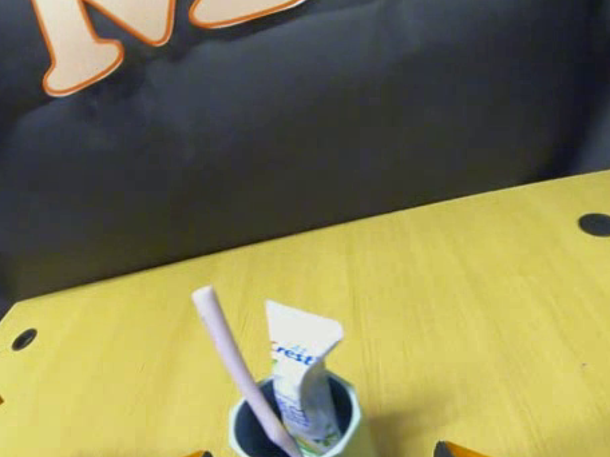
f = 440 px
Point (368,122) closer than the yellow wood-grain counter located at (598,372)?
No.
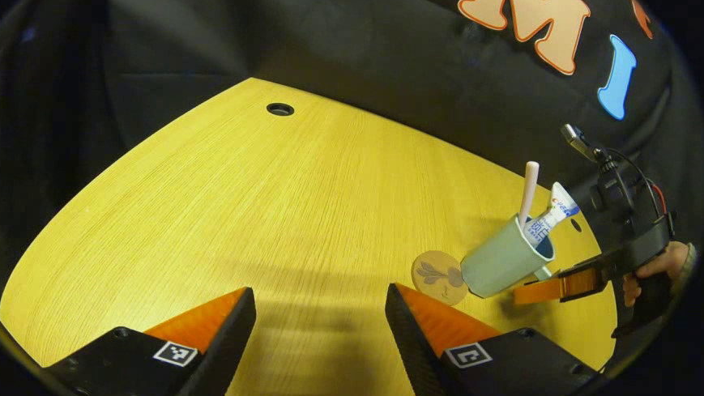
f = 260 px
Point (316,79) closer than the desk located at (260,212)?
No.
